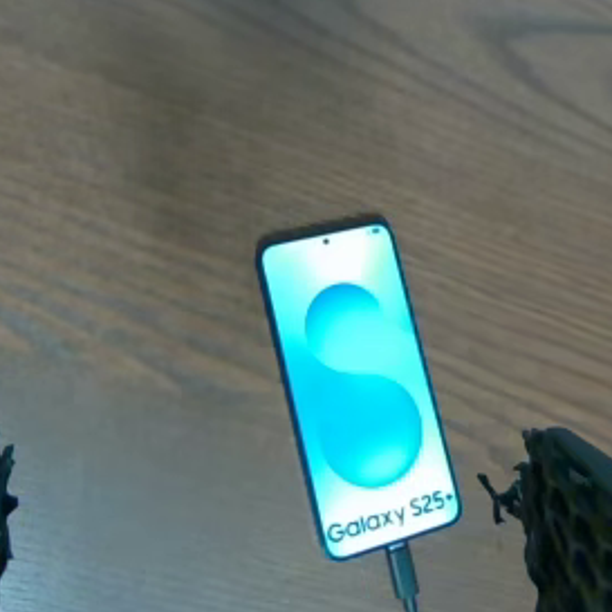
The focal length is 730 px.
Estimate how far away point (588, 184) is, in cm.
43.3
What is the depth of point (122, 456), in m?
0.340
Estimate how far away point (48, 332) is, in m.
0.345
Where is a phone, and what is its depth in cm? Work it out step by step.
Pixel: (375, 456)
Edges: (321, 225), (394, 541)
Apparent span = √((394 − 321)² + (541 − 225)²) = 324 px
Real span ≈ 16.0 cm
Depth = focal length × real span ÷ apparent span = 730 × 16.0 ÷ 324 = 36.0 cm
